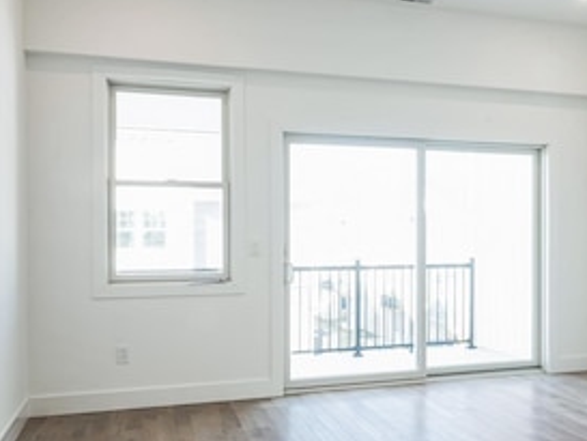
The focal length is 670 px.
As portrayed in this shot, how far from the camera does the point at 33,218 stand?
4.98 meters

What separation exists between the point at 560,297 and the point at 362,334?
1.82 m

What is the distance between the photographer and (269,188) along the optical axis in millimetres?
5284

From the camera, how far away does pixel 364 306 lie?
5.82m

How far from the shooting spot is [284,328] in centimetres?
529

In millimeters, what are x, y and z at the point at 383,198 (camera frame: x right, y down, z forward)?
(784, -180, 5632)

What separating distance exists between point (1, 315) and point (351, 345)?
2840mm

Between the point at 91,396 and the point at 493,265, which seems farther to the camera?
the point at 493,265

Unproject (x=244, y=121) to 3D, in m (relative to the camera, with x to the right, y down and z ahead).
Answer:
(-0.34, -0.75, 5.25)

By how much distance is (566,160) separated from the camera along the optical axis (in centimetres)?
580

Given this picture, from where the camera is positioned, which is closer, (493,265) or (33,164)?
(33,164)

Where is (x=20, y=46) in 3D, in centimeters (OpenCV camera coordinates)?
(-174, -114, 480)

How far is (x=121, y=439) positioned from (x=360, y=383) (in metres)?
1.96

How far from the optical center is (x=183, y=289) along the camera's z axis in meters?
5.16

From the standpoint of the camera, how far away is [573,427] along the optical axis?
4097mm

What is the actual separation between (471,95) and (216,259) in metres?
2.54

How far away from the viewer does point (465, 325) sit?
6.17m

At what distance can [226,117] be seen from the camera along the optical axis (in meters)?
5.32

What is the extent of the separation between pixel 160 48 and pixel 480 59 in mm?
2550

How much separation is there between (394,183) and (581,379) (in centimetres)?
235

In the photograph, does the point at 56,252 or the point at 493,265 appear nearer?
the point at 56,252
